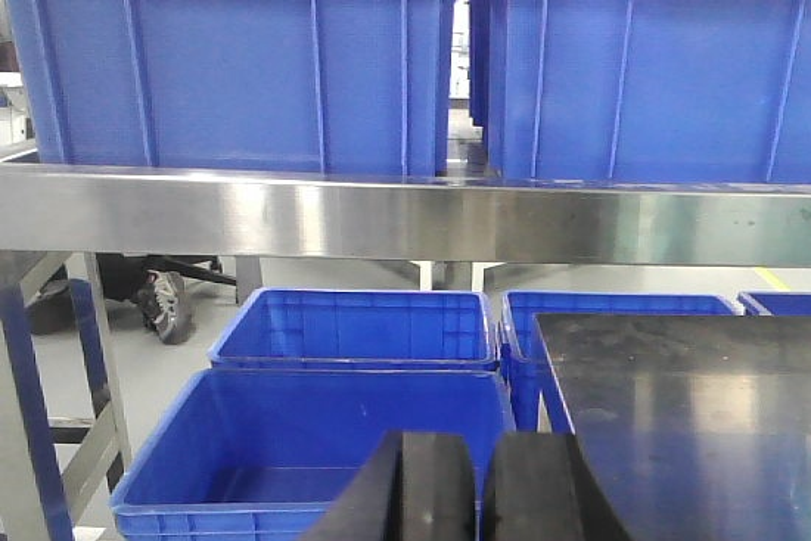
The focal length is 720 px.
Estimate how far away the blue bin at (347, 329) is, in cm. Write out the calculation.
Real span ≈ 45.7 cm
Opposite edges: (228, 328), (494, 331)
Span in pixels = √((494 − 228)² + (331 − 328)²) = 266 px
Distance from the camera = focal length × real span / span in pixels = 720 × 45.7 / 266 = 123.7 cm
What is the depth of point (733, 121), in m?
0.60
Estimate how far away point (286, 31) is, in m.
0.55
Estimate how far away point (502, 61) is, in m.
0.59
